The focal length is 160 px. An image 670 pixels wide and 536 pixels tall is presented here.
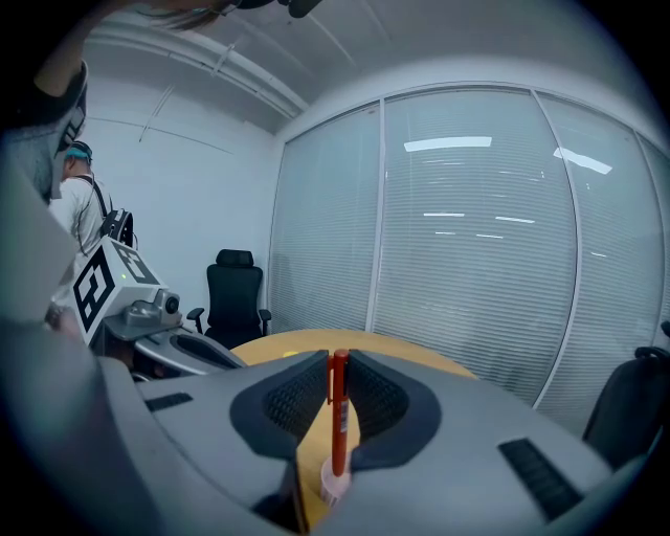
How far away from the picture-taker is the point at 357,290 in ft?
3.226

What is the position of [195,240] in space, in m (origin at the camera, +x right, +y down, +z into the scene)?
(-1.270, -0.269, 1.132)

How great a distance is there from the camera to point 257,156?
1.439m

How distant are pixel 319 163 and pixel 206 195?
3.562 feet

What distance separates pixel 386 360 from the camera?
83 millimetres

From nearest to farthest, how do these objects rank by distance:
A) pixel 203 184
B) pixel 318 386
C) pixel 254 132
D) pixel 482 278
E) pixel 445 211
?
1. pixel 318 386
2. pixel 482 278
3. pixel 445 211
4. pixel 203 184
5. pixel 254 132

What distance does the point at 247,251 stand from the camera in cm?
140.8

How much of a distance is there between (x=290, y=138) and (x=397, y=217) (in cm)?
144.7

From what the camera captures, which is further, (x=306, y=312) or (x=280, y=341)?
(x=306, y=312)

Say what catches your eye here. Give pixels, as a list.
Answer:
- red pen (338, 419)
- small pink pen holder (331, 488)

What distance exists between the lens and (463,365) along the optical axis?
626mm

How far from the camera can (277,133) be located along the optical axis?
150.0cm

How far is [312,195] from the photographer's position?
3.888 ft

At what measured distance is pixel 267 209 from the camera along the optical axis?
1.496 m

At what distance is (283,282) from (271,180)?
1.092 m

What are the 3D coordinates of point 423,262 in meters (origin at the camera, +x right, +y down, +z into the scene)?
(0.460, -0.041, 0.774)

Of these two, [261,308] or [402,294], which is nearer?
[402,294]

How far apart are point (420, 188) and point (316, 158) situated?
897 mm
